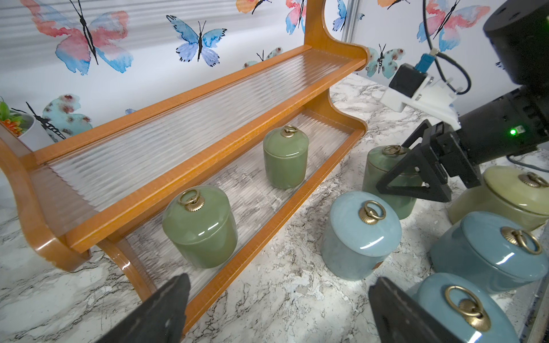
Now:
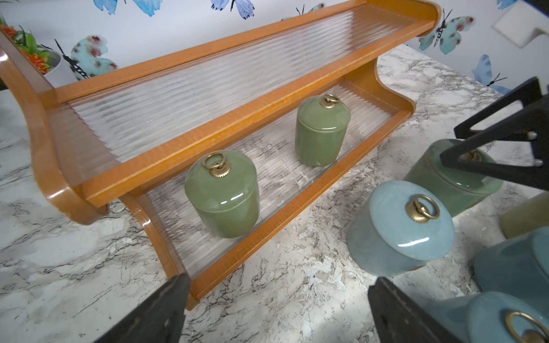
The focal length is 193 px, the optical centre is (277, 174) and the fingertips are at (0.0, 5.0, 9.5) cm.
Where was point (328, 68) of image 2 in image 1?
[290, 101]
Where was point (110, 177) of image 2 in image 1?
[92, 224]
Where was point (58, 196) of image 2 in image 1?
[46, 247]
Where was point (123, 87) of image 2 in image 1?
[100, 142]
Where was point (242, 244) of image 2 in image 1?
[223, 272]
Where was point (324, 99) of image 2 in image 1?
[284, 130]
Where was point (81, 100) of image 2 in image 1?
[59, 159]
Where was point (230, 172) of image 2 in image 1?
[204, 205]
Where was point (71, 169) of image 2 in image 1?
[55, 222]
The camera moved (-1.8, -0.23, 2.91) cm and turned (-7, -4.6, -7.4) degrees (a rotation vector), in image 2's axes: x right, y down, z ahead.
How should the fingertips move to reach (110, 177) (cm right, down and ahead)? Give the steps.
Same point in image 1: (92, 224)
Lens distortion: small
Corrected for the turn = (92, 224) rotated by (7, 4.6, 7.4) degrees = (119, 176)
Disparity in x = 119 - 110 = 9 px, too small to triangulate
Depth by eye ≈ 11.9 cm
Right of the camera = (x - centre x) × depth / focal length = (110 - 277) × 11.9 / 193 = -10.3 cm
Down from the camera = (y - centre y) × depth / focal length = (177 - 174) × 11.9 / 193 = 0.2 cm
Offset = (right, down, depth) - fingertips = (-10.3, 0.2, 11.9) - (0.0, 5.0, 9.5) = (-10.3, -4.8, 2.4) cm
Would the fingertips close on that exact spot? no
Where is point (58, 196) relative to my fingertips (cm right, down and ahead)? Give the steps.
Same point in image 1: (46, 247)
Lens distortion: small
Corrected for the turn = (46, 247) rotated by (7, 4.6, 7.4) degrees = (81, 191)
Disparity in x = 81 - 58 = 23 px
Pixels from centre = 81 - 277 = -196 px
Depth = (focal length × move right - pixels from centre × move ahead) / disparity = (193 × (-1.8) - (-196) × 2.91) / 23 = (-347.4 - (-570.36)) / 23 = 222.96 / 23 = 9.7 cm
Right of the camera = (x - centre x) × depth / focal length = (58 - 277) × 9.7 / 193 = -11.0 cm
Down from the camera = (y - centre y) × depth / focal length = (196 - 174) × 9.7 / 193 = 1.1 cm
Offset = (right, down, depth) - fingertips = (-11.0, 1.1, 9.7) - (0.0, 5.0, 9.5) = (-11.0, -3.9, 0.2) cm
Would the fingertips close on that exact spot? no
